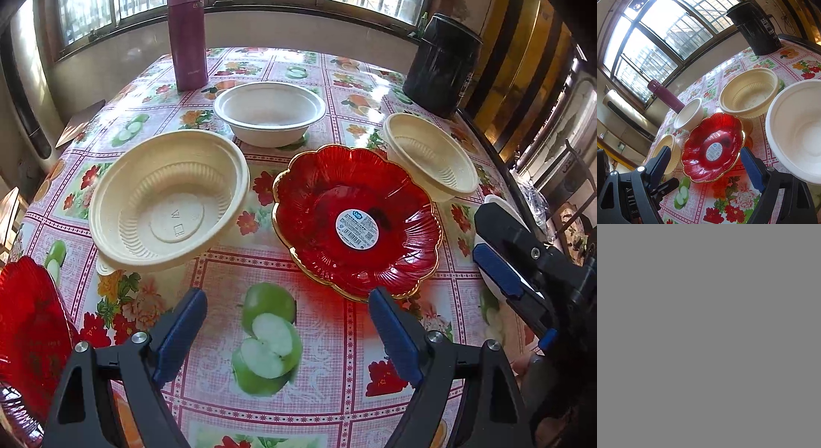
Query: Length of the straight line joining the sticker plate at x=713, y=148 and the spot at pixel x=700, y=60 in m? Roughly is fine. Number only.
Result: 1.22
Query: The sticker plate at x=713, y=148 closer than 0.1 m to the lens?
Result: No.
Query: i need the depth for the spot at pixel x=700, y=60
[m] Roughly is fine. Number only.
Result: 1.20
